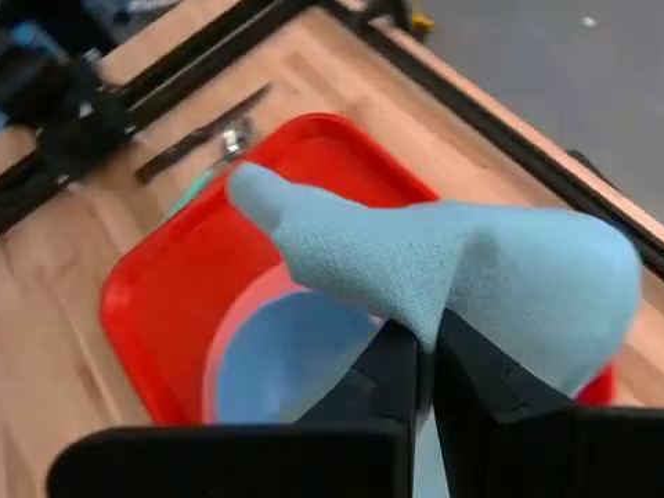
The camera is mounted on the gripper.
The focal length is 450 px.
* **depth to the spot at pixel (462,360):** 7.5 cm.
* **the spot at pixel (433,361) z distance from camera:** 8.8 cm.
* **which nearer the spot at pixel (101,363) or the spot at pixel (627,151):** The spot at pixel (101,363).
* **the spot at pixel (184,466) z distance from camera:** 3.7 cm.
* **camera range to the spot at pixel (581,339):** 11.4 cm.
* **depth at the spot at pixel (191,235):** 54.4 cm.
